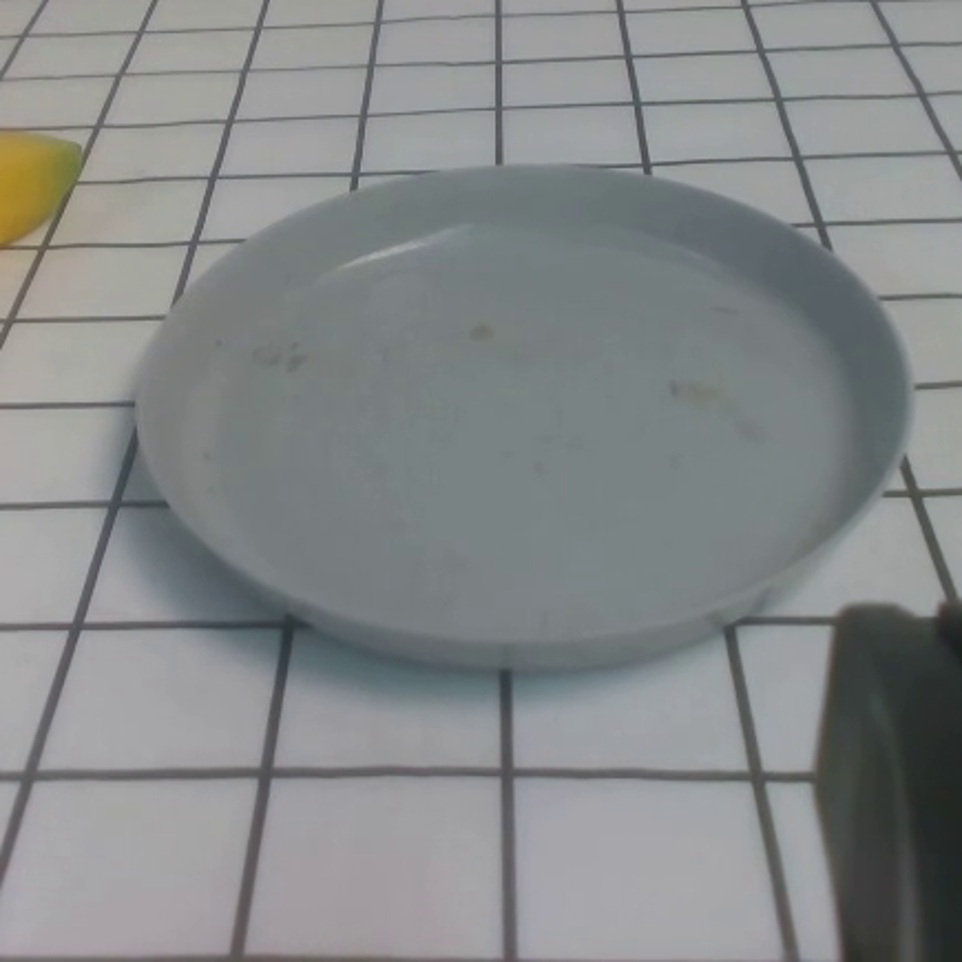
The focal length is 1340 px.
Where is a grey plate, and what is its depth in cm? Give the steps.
Pixel: (523, 410)
Edges: (136, 417), (910, 417)
Size in the image = 910 - 136 = 774 px
Physical size ≈ 18.3 cm
Depth = focal length × physical size / size in the image = 1340 × 18.3 / 774 = 31.7 cm
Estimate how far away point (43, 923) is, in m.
0.248
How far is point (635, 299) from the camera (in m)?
0.378
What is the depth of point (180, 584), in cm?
31.0
